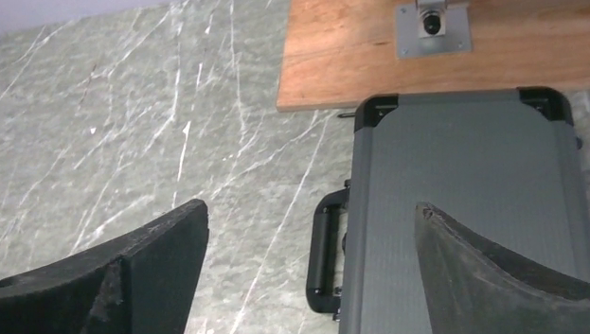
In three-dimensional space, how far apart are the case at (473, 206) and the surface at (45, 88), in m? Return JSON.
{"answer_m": 0.770}
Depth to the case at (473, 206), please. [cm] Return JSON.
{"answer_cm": 36.3}
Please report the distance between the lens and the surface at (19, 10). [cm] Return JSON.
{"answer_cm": 84.3}
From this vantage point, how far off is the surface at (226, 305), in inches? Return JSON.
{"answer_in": 19.8}
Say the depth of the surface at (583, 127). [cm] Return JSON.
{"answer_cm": 45.5}
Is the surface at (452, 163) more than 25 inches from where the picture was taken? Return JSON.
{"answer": false}
